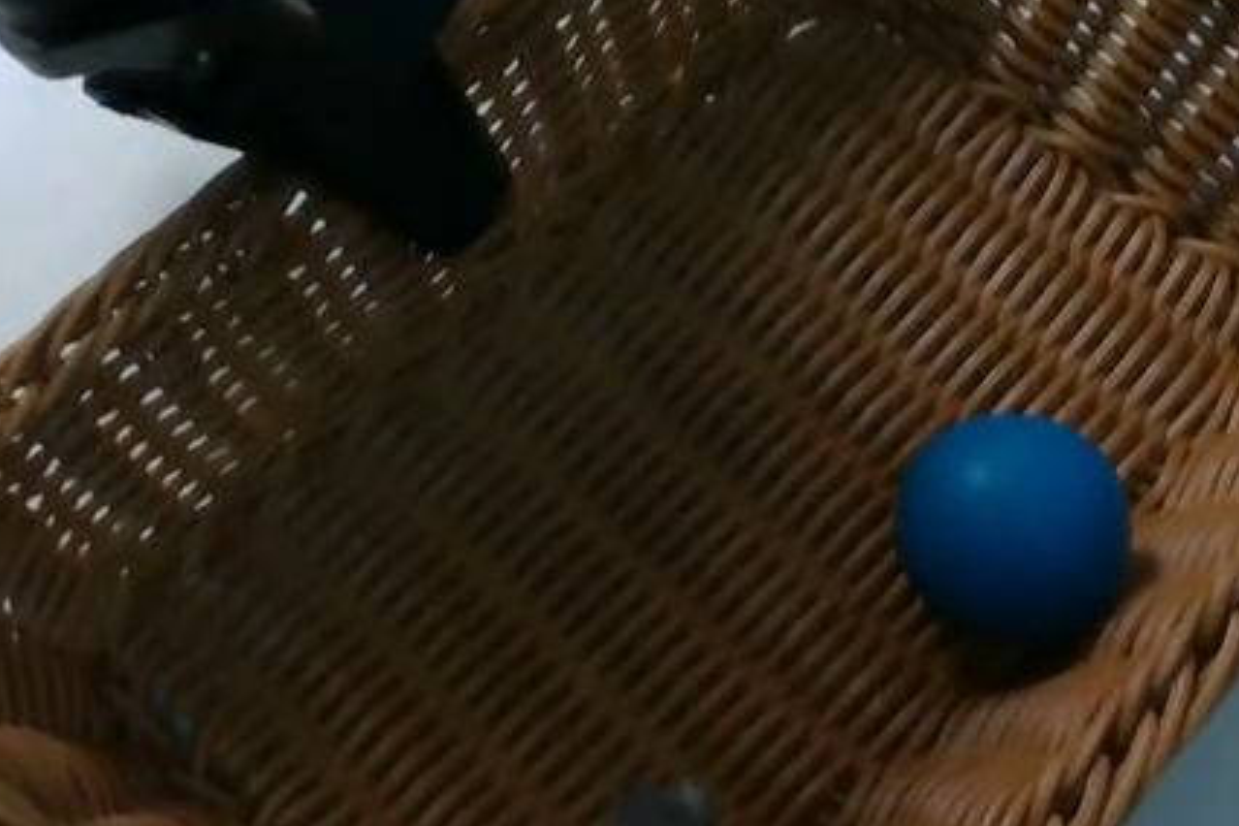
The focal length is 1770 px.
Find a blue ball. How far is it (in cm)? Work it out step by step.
Position in the image: (1007, 501)
Opposite edges: (897, 529), (1129, 529)
Span in the image = 1129 − 897 = 232 px
Real span ≈ 4.4 cm
Distance from the camera = focal length × real span ÷ span in the image = 1770 × 4.4 ÷ 232 = 33.6 cm
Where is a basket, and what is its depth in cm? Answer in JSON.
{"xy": [271, 620], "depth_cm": 37.0}
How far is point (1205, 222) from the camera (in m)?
0.401
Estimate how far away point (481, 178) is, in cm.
35.3
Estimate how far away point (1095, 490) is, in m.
0.339
